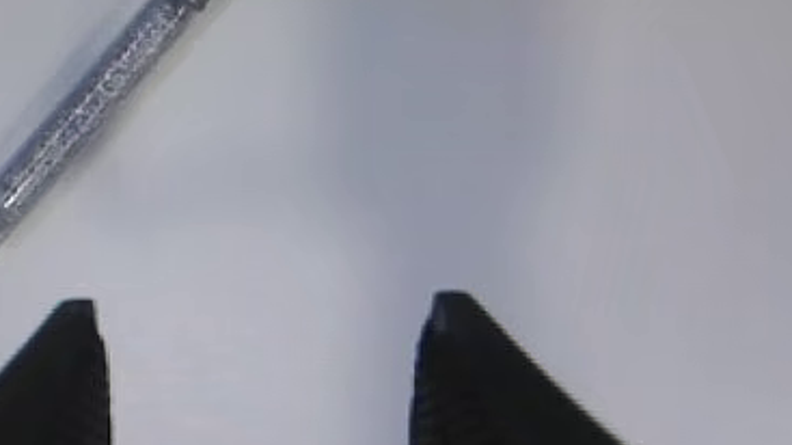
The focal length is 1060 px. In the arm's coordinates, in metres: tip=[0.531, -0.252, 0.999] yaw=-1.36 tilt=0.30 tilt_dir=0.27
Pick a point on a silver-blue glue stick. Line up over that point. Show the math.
Silver-blue glue stick: pixel (115, 70)
Going straight down, the gripper lands at: (255, 101)
Gap right in the image ≈ -0.041 m
Gap up in the image ≈ 0.010 m
Image right, in the arm's axes = (cos(yaw), sin(yaw)) = (cos(-1.36), sin(-1.36)) = (0.209, -0.978)
Image up, in the arm's axes = (-sin(yaw), cos(yaw)) = (0.978, 0.209)
Move = gap right · image right + gap up · image up = -0.041 · (0.209, -0.978) + 0.010 · (0.978, 0.209) = (0.001, 0.042) m
Target = tip + move = (0.531, -0.252) + (0.001, 0.042) = (0.532, -0.210) m
Distance to move = √(0.001² + 0.042²) = 0.042 m
Lined up to begin with (within 0.02 m)? 0.042 ≥ 0.02, so no
